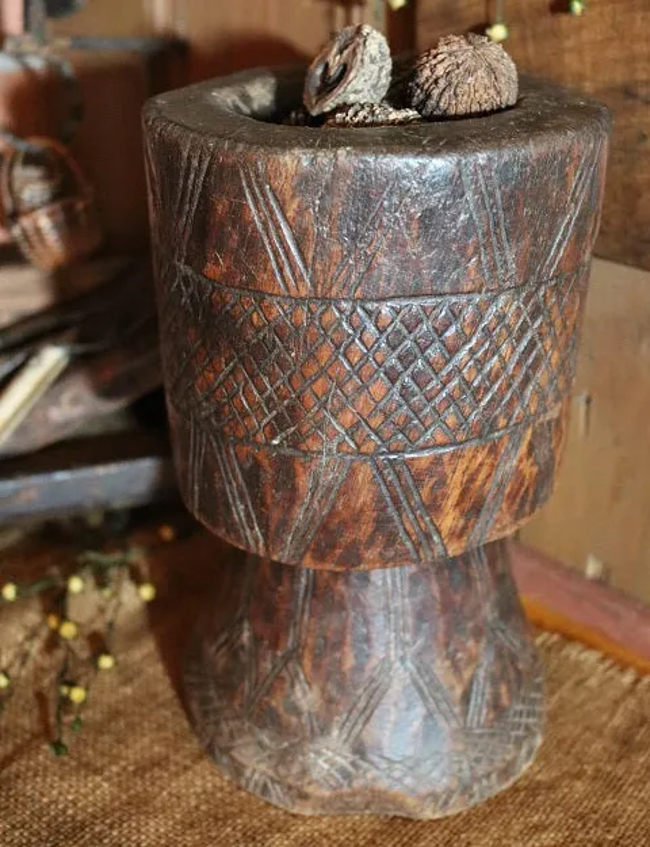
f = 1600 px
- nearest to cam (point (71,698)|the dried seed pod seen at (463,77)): the dried seed pod seen at (463,77)
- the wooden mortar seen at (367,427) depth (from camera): 493mm
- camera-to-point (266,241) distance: 475mm
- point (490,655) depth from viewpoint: 585mm
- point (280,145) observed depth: 465mm
